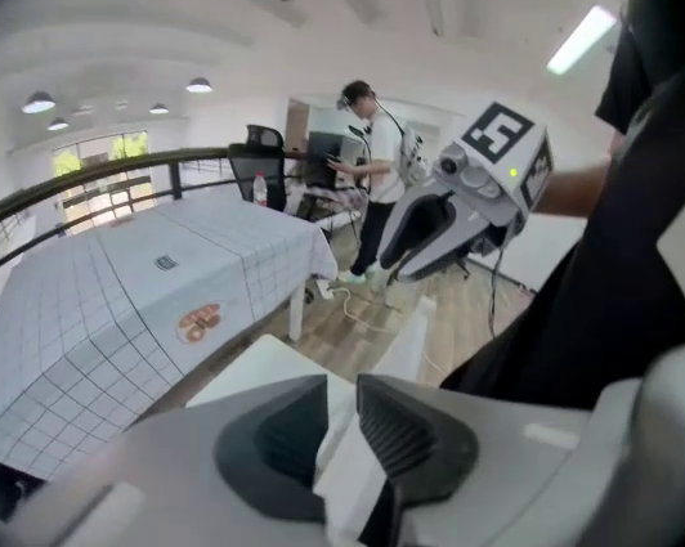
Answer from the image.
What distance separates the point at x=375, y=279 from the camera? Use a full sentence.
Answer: The point at x=375, y=279 lies at roughly 1.78 m from the camera.
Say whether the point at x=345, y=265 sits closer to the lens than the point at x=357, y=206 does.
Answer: no
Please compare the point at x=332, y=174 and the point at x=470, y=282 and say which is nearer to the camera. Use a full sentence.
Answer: Measured from the camera, the closer of the point at x=332, y=174 and the point at x=470, y=282 is the point at x=332, y=174.
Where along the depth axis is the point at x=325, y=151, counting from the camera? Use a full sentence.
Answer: The range from the camera to the point at x=325, y=151 is 1.49 m.
